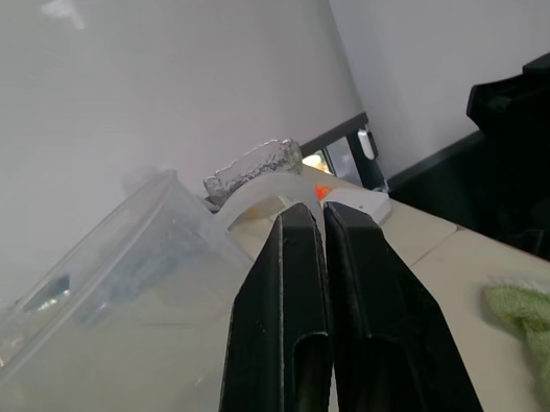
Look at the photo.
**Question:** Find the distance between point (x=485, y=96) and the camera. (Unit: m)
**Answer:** 0.850

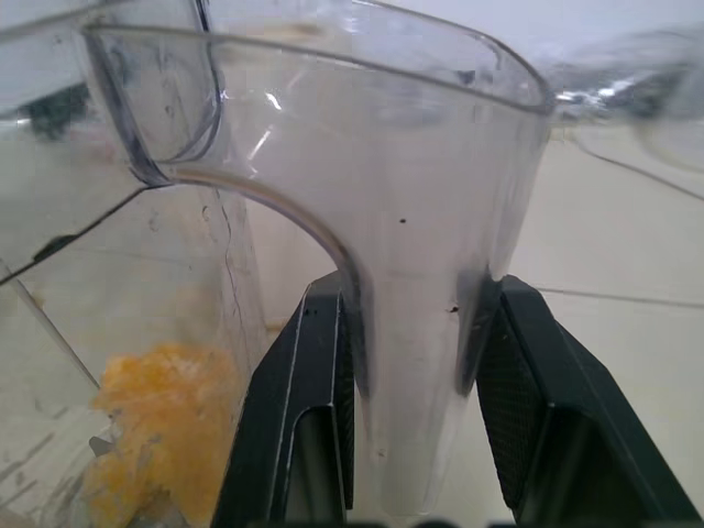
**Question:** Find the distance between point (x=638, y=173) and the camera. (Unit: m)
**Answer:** 0.347

